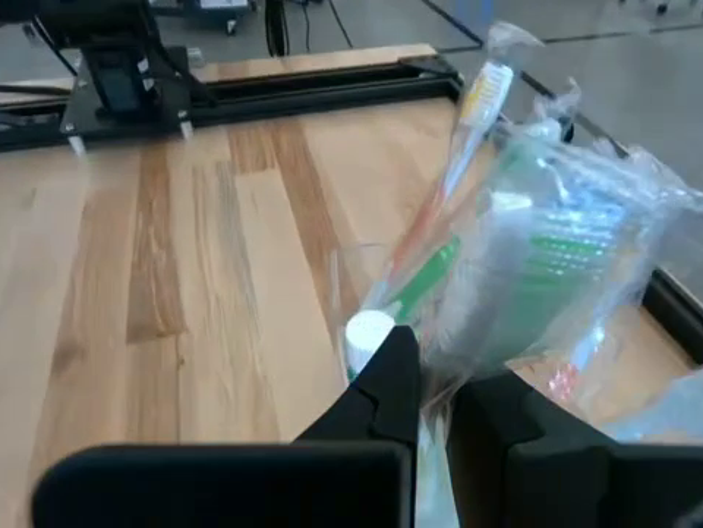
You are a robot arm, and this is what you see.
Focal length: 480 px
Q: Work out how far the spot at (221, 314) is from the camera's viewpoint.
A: It's roughly 0.341 m from the lens.
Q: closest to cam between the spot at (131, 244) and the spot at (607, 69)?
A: Pretty sure it's the spot at (131, 244).
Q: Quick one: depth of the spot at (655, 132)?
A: It's roughly 2.257 m from the lens.
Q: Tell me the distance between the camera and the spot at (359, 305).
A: Maybe 0.345 m.
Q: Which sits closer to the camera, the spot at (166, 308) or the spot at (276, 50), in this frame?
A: The spot at (166, 308), by the look of it.
